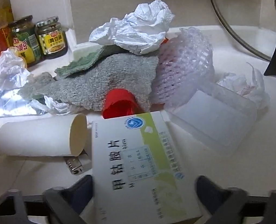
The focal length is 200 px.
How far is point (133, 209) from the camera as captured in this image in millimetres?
112

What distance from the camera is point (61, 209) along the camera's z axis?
7.1 centimetres

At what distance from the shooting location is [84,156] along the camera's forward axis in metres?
0.196

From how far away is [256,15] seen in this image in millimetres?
428

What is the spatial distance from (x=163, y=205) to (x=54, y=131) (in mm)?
118

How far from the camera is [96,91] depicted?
0.234m

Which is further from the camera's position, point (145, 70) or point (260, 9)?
point (260, 9)

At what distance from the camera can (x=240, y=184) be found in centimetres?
15.9

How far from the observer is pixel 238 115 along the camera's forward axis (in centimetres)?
20.0

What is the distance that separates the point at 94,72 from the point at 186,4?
256 mm

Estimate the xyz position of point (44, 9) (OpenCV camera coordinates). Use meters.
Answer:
(-0.247, -0.277, 0.452)

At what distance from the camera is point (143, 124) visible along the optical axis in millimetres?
177

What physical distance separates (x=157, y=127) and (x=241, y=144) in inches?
3.94

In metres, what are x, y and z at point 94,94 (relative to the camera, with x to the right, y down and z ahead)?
(-0.051, -0.021, 0.234)

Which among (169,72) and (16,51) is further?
(16,51)

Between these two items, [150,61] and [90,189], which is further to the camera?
[150,61]

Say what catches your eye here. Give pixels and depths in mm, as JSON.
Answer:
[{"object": "flat white-and-green medicine box", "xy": [137, 164], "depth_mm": 142}]

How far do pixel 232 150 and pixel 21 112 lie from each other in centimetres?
28.6
